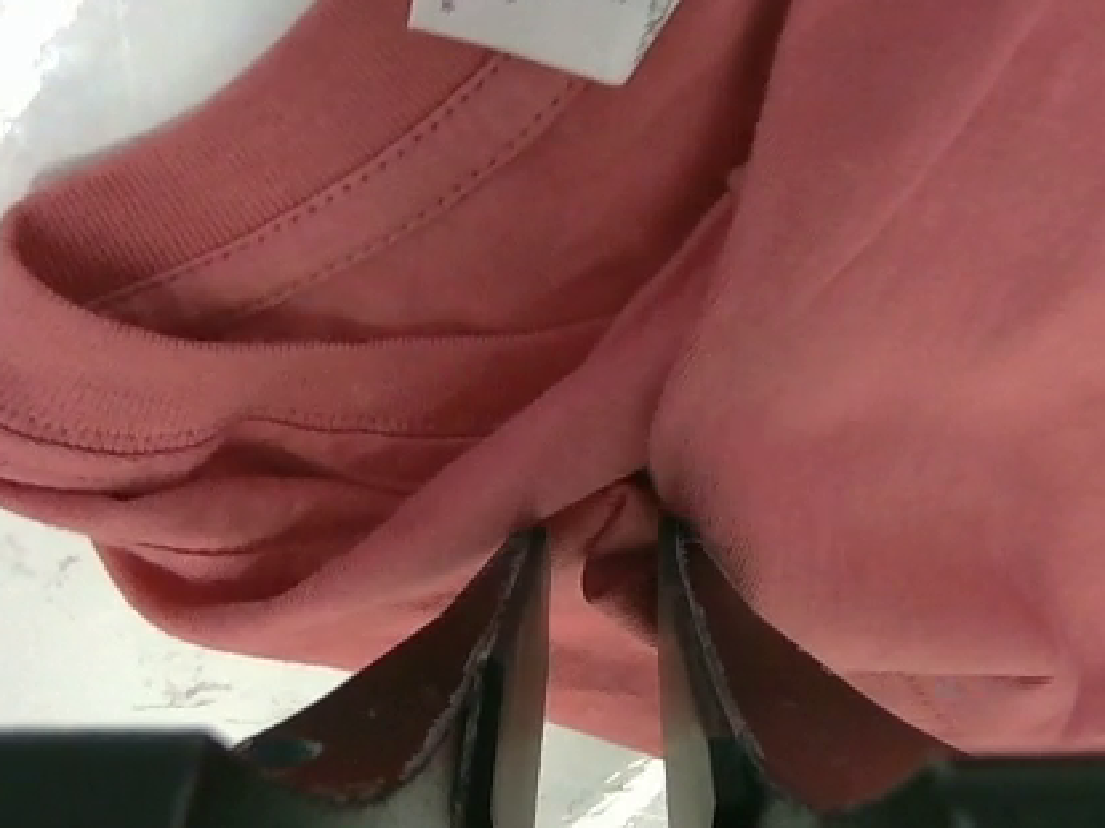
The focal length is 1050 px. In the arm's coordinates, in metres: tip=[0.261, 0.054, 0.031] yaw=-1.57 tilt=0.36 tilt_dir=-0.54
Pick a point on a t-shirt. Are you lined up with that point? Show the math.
T-shirt: at (1021, 262)
Where the gripper would land: (588, 524)
Offset right in the image ~ 0.064 m
Offset up in the image ~ 0.035 m
Image right, in the arm's axes = (cos(yaw), sin(yaw)) = (cos(-1.57), sin(-1.57)) = (0.001, -1.000)
Image up, in the arm's axes = (-sin(yaw), cos(yaw)) = (1.000, 0.001)
Move = offset right * image right + offset up * image up = 0.064 * (0.001, -1.000) + 0.035 * (1.000, 0.001) = (0.035, -0.064) m
New position = tip + move = (0.261, 0.054) + (0.035, -0.064) = (0.296, -0.010) m
Length of the move = sqrt(0.035**2 + (-0.064)**2) = 0.073 m
Lined up (within 0.02 m)? 0.073 >= 0.02, so no
